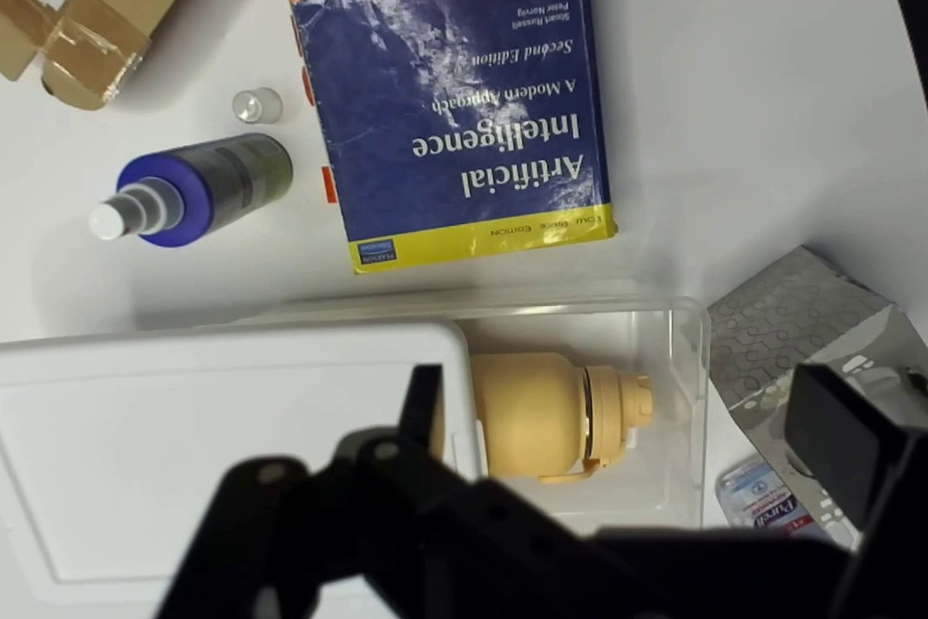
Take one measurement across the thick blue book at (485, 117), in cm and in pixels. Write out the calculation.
Real size: about 18.0 cm
Edge pixels: (322, 138), (600, 103)
Size in the image = sqrt((600 - 322)^2 + (138 - 103)^2) = 280 px
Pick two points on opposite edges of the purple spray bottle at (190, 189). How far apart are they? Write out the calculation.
Real size: about 5.0 cm
Edge pixels: (182, 147), (200, 238)
Size in the image = sqrt((200 - 182)^2 + (238 - 147)^2) = 93 px
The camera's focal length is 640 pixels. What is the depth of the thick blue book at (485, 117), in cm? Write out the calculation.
Depth = focal length * real size / size in the image = 640 * 18.0 / 280 = 41.1 cm
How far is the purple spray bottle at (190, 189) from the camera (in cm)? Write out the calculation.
Depth = focal length * real size / size in the image = 640 * 5.0 / 93 = 34.4 cm
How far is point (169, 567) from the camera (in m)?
0.427
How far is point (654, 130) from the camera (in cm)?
46.0
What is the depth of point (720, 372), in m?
0.437
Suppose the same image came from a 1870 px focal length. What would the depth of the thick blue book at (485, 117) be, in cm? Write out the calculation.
Depth = focal length * real size / size in the image = 1870 * 18.0 / 280 = 120.2 cm
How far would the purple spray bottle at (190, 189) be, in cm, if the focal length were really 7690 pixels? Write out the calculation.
Depth = focal length * real size / size in the image = 7690 * 5.0 / 93 = 413.4 cm
